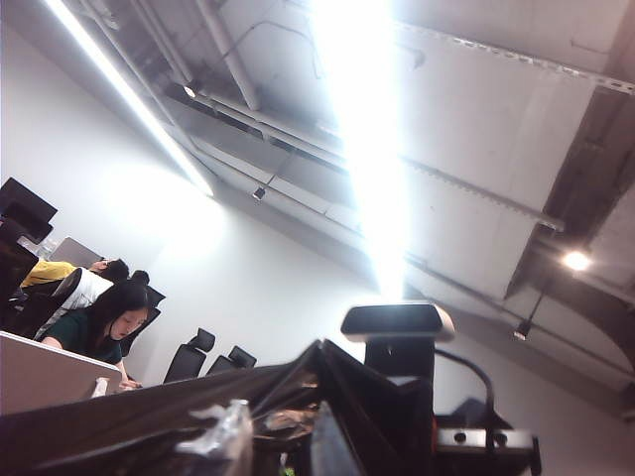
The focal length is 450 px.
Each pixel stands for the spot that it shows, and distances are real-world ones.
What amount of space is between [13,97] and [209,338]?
3539 millimetres

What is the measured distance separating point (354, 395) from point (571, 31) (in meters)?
1.864

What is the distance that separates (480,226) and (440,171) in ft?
1.957

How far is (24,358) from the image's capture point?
2.504ft

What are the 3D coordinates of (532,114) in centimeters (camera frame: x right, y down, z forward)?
(95.3, -57.8, 209.1)

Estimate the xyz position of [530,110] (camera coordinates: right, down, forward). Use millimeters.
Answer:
(939, -593, 2081)

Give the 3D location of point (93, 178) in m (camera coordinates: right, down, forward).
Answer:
(-2.698, -0.704, 5.261)

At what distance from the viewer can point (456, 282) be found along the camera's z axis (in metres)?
4.293

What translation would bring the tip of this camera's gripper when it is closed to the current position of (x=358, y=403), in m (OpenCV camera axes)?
(0.025, 0.042, 0.126)

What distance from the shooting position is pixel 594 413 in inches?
175.98

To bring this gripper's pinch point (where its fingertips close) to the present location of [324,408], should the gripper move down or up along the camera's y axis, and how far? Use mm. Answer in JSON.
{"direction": "down", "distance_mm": 40}

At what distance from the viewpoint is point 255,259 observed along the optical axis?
5.541 metres

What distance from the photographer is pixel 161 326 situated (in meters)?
5.094

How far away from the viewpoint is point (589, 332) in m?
3.859

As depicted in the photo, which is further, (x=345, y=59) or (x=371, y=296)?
(x=371, y=296)

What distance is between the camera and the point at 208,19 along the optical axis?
152.45 inches

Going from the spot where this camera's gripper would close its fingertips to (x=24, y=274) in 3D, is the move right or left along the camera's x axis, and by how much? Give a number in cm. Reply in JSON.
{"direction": "left", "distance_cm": 201.7}

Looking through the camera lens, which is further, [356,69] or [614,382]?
[614,382]

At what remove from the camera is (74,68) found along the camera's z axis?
5223mm

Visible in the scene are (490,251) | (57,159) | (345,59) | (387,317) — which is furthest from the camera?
(57,159)

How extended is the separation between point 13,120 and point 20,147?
0.294 m

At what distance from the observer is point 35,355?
781 millimetres

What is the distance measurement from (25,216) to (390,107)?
2.598 m

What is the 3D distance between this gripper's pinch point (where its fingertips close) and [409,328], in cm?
21.5

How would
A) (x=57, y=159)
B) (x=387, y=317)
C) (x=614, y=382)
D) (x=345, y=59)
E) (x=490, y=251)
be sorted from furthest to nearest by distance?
(x=57, y=159) > (x=614, y=382) > (x=490, y=251) > (x=345, y=59) > (x=387, y=317)

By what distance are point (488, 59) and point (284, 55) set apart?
2296 millimetres

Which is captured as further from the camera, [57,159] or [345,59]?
[57,159]
